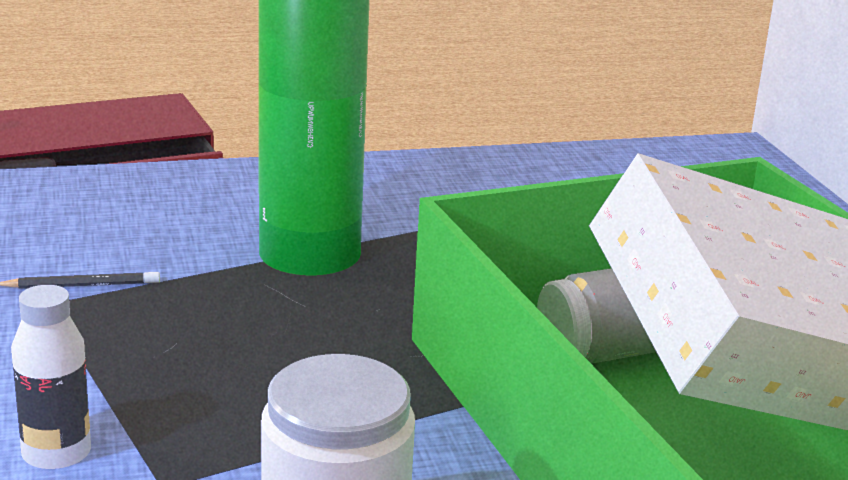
the point at x=827, y=336 camera range	0.805 m
the bottle at x=50, y=380 distance to camera	0.844 m
farther item, the jar at x=338, y=421 vs the point at x=250, y=170	The point at x=250, y=170
the point at x=649, y=325 depth value	0.840 m
which nearer the point at x=608, y=438 or the point at x=140, y=394	The point at x=608, y=438
